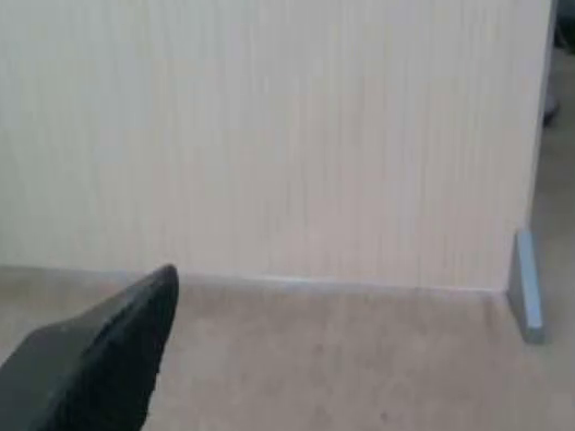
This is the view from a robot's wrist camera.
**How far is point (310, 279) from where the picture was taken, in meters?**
The camera is separated from point (310, 279) by 1.123 meters.

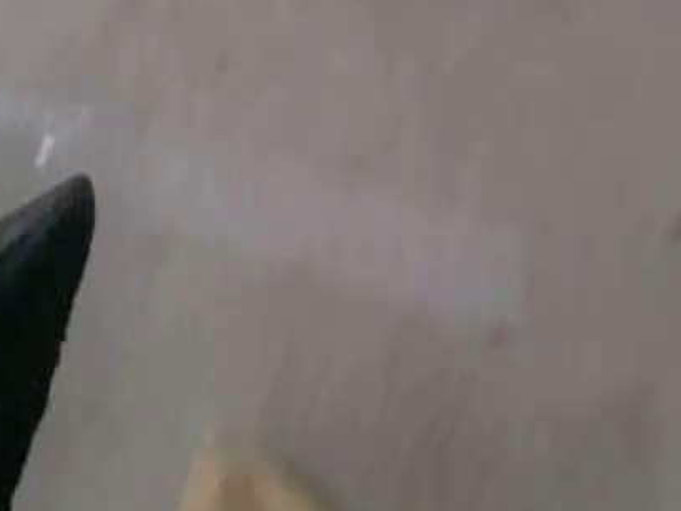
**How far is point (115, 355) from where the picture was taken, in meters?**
The camera is separated from point (115, 355) by 0.423 meters.

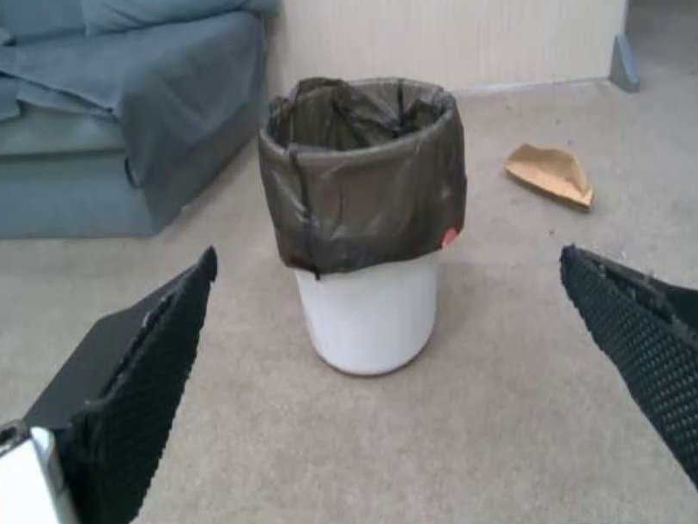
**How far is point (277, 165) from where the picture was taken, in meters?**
The camera is separated from point (277, 165) by 0.494 meters.

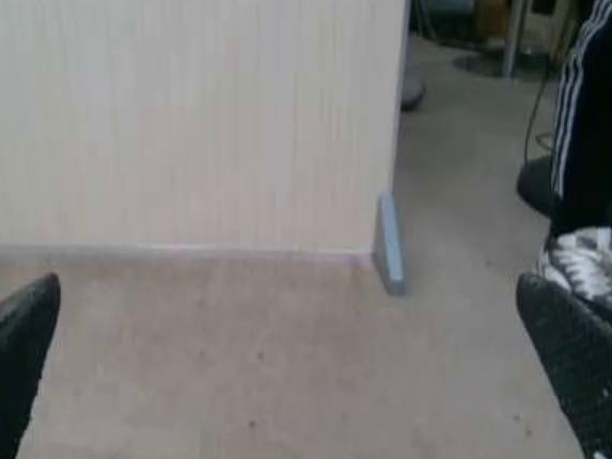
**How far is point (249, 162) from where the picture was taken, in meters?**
The camera is separated from point (249, 162) by 1.140 meters.

